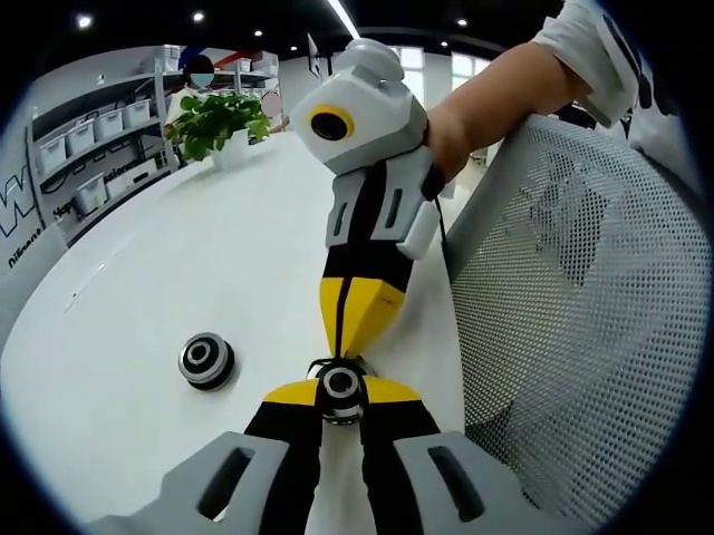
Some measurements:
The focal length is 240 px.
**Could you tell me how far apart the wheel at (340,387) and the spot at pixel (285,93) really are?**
210.6 inches

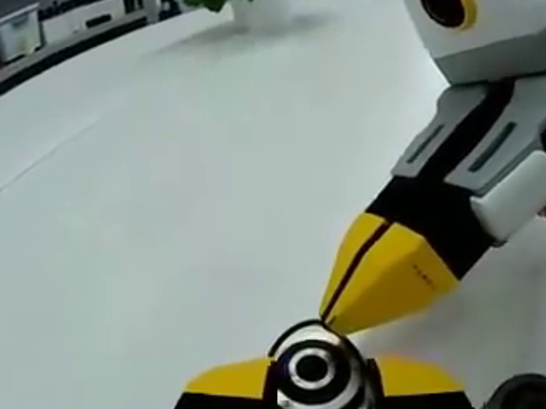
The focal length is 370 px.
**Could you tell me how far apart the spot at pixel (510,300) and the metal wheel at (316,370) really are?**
4.5 inches

